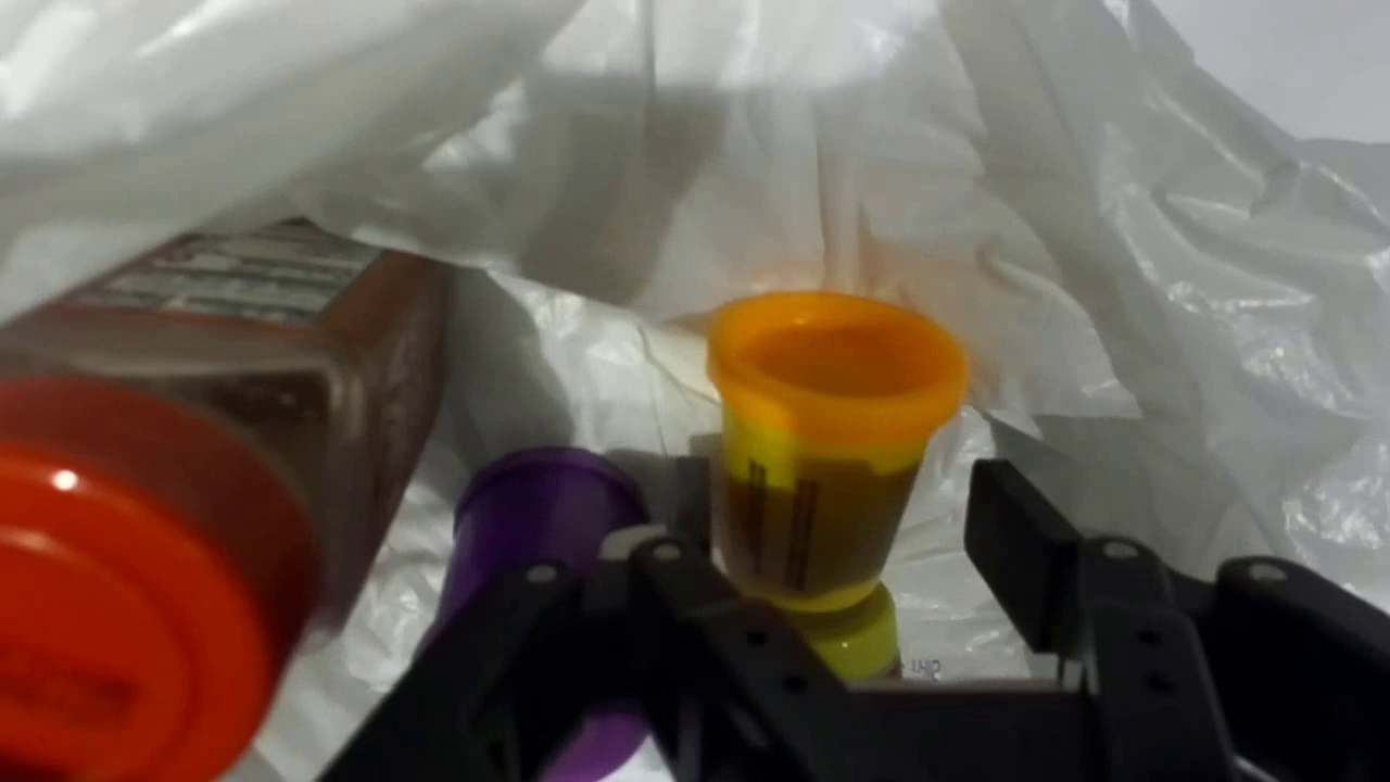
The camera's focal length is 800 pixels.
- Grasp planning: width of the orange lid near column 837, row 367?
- 0.047 m
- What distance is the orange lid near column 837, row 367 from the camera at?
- 0.151 m
